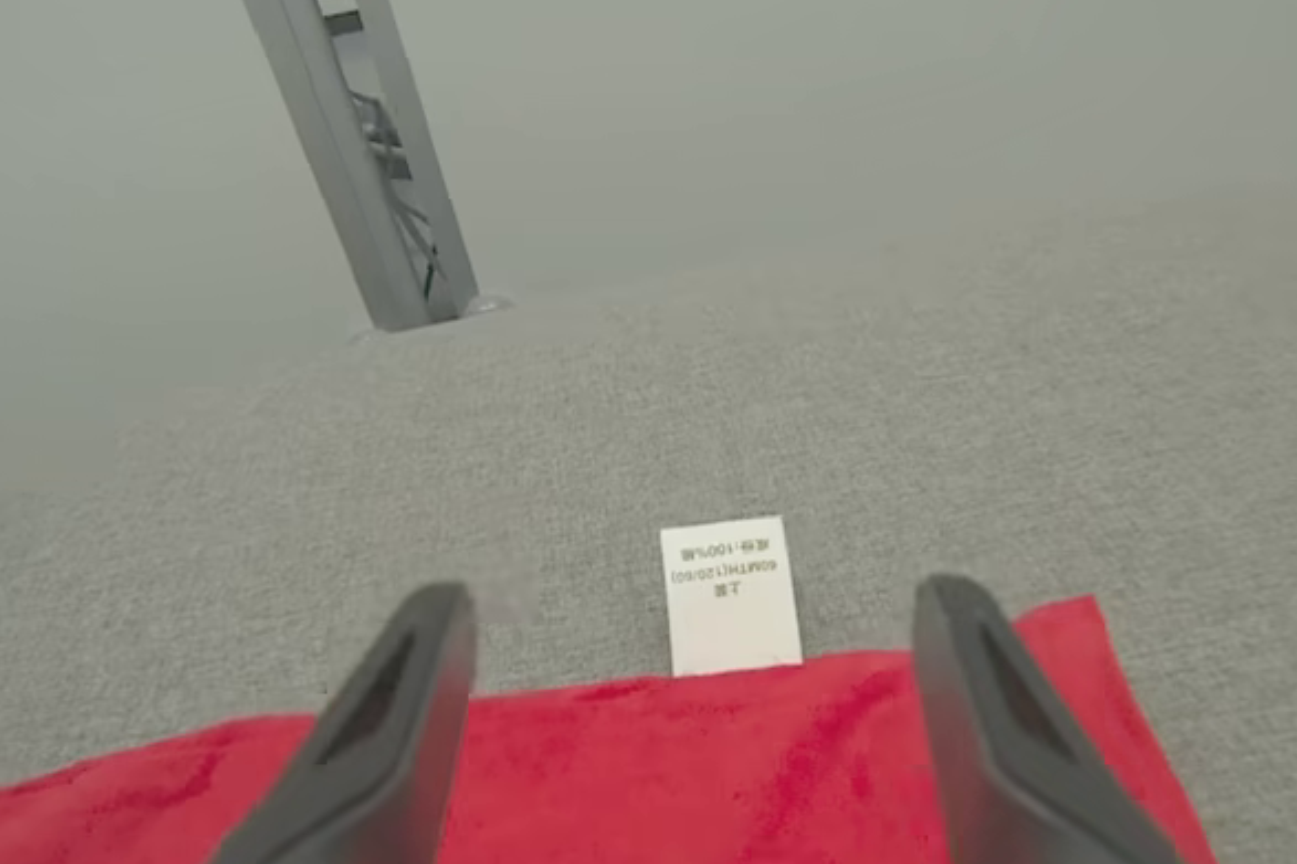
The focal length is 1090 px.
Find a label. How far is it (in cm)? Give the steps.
Pixel: (730, 593)
Edges: (722, 523), (738, 668)
Apparent size = √((738 - 722)² + (668 - 523)²) = 146 px
True size ≈ 2.8 cm
Depth = focal length · true size / apparent size = 1090 · 2.8 / 146 = 20.9 cm
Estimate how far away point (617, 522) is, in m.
0.256
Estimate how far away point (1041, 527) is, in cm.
23.3
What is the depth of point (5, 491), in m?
0.330
